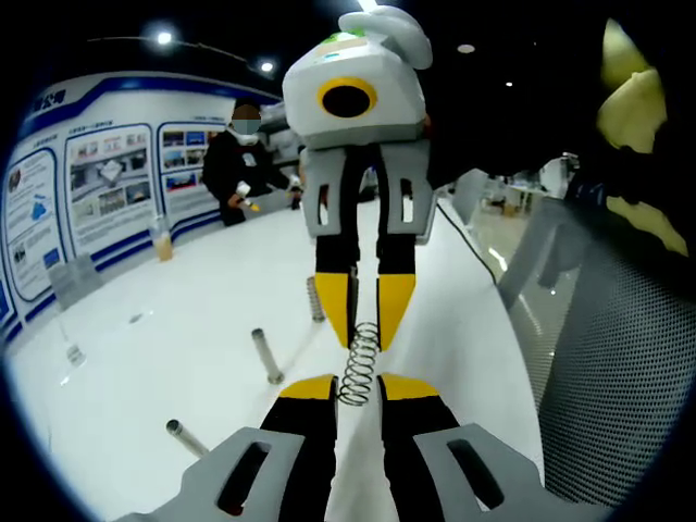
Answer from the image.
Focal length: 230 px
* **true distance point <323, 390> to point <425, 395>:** 43 mm
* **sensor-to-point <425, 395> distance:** 83 mm
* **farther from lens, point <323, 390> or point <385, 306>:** point <385, 306>
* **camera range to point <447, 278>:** 358 mm
